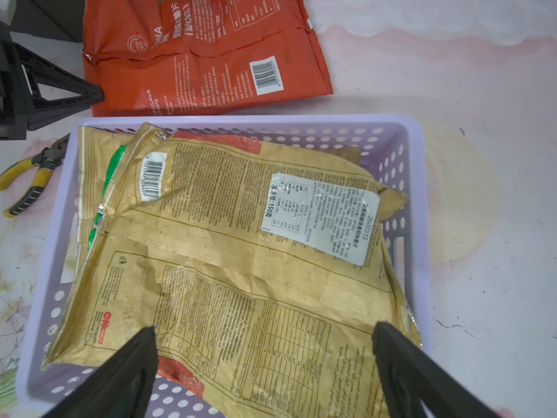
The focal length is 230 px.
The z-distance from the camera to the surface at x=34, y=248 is 0.307 meters.
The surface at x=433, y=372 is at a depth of 0.072 meters.
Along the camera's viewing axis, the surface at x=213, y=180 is 0.206 meters out.
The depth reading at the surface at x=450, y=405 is 0.062 meters.
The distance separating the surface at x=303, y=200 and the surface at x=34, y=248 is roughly 0.383 meters.
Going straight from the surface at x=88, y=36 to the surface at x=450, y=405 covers 0.437 meters.
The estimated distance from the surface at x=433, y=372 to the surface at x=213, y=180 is 0.183 meters.
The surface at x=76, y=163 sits 0.230 meters from the camera.
